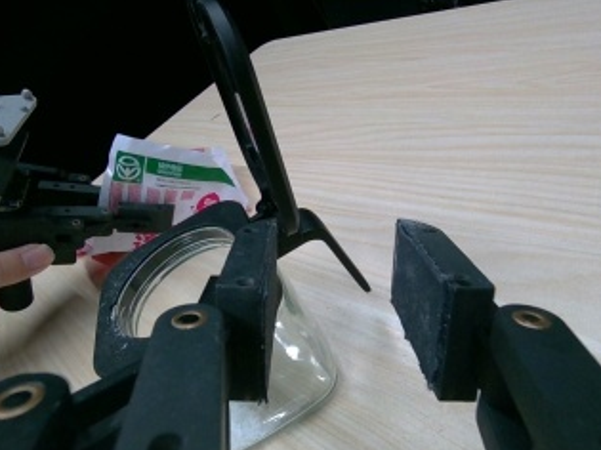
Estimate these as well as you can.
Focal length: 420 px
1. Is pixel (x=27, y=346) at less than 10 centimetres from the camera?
No
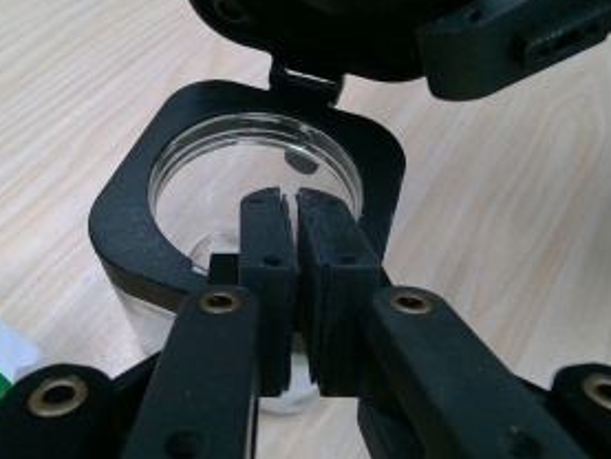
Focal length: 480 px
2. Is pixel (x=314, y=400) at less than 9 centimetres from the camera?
No
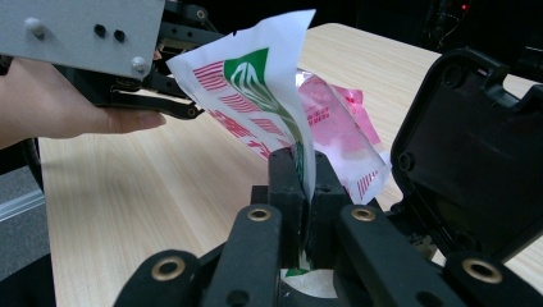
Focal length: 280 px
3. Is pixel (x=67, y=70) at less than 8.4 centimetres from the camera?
No
